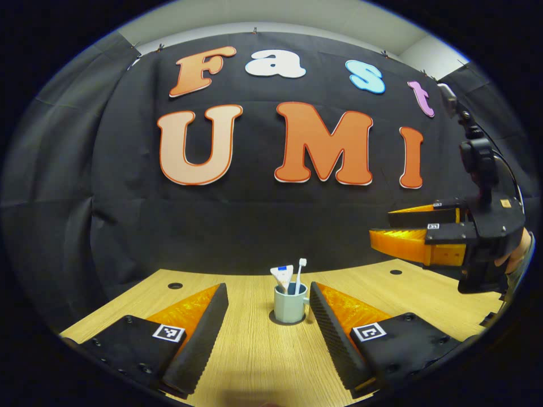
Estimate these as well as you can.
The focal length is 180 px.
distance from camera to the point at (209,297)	0.112 meters
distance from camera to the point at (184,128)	0.522 meters
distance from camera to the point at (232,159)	0.559 meters
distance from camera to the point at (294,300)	0.349 meters
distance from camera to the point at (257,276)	0.640 meters
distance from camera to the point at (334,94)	0.560 meters
